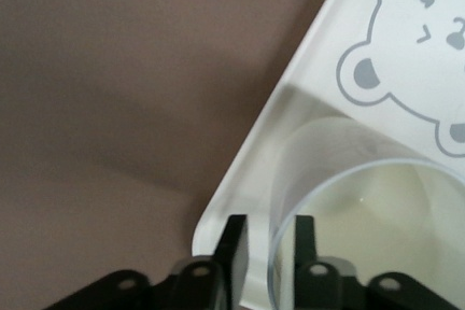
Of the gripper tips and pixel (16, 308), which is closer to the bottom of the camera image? Pixel (16, 308).
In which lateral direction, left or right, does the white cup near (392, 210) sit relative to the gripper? Right.
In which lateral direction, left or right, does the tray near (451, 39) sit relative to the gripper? Right.
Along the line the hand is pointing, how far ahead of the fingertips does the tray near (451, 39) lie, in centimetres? Roughly 5.0 cm.
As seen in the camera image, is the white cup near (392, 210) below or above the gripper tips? Above.
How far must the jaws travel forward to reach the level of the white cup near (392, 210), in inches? Roughly 1.5 in.
